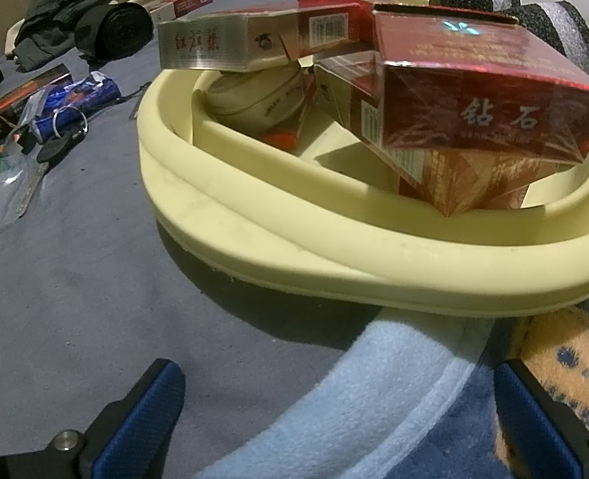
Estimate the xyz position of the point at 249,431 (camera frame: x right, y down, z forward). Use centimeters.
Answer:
(-1.4, 5.6, 9.7)

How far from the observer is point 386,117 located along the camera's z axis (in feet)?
0.249

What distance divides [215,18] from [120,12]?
254mm

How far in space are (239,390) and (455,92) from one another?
0.100 m

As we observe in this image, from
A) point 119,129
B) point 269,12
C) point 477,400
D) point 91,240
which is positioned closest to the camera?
point 477,400

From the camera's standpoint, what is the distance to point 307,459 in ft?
0.258

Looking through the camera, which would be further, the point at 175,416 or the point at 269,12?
the point at 269,12

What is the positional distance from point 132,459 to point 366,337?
69 mm

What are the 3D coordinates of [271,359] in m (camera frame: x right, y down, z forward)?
(-0.008, 0.037, 0.111)

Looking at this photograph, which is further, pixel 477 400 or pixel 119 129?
pixel 119 129

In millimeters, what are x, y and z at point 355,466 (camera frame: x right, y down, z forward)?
(15, 59, 82)

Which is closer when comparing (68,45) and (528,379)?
(528,379)

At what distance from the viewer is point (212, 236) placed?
0.333ft

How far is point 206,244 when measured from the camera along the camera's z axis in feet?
0.331

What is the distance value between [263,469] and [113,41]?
0.371m

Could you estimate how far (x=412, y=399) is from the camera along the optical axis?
0.086 m

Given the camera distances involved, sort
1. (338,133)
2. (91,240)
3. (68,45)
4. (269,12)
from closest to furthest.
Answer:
(269,12) < (91,240) < (338,133) < (68,45)

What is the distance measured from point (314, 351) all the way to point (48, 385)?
10.2 cm

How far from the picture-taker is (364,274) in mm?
86

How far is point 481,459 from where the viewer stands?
0.082m

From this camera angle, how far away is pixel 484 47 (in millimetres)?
74

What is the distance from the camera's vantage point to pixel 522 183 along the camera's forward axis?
0.094m

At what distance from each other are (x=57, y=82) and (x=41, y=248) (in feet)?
0.587
